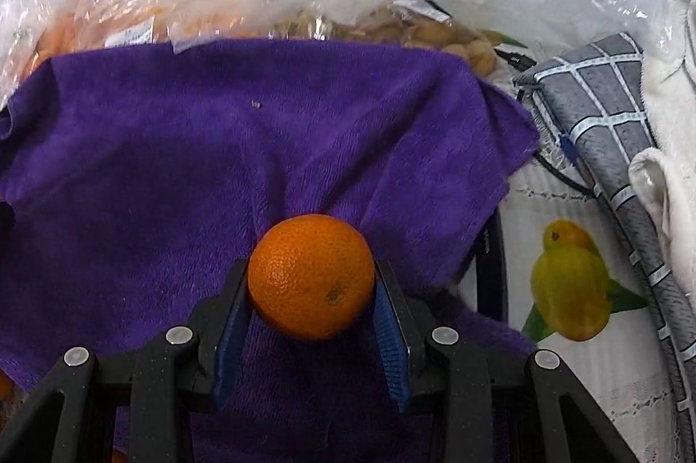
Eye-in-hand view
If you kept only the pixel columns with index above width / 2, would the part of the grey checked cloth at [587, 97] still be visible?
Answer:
yes
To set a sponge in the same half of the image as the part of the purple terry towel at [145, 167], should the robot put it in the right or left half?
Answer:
left
